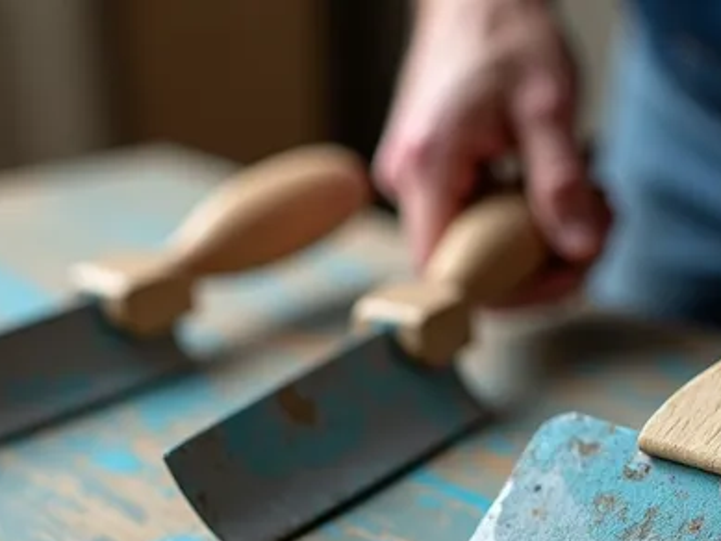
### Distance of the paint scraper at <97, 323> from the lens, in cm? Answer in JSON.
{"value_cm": 73}

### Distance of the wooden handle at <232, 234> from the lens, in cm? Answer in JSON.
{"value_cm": 77}

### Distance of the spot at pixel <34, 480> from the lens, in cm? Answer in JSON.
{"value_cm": 66}

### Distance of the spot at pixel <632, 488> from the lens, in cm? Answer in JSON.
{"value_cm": 59}

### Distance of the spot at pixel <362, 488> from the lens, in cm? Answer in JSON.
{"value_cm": 65}

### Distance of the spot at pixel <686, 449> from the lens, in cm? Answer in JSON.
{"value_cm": 58}

